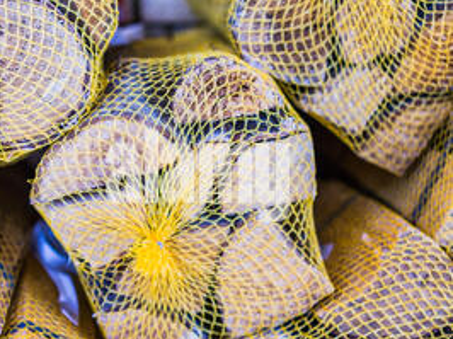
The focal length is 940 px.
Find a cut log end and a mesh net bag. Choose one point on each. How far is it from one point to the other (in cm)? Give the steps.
Cut log end: pixel (36, 72), depth ≈ 75.6 cm
Mesh net bag: pixel (186, 203), depth ≈ 76.6 cm
Offset in the image plane ≈ 16.0 cm
Depth offset = 76.6 − 75.6 = 1.0 cm
Total distance = √(offset in the image plane² + depth offset²) = √(16.0² + 1.0²) = 16.0 cm
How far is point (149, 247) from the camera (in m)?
0.780
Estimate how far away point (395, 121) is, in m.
0.851
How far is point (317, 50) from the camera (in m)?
0.811
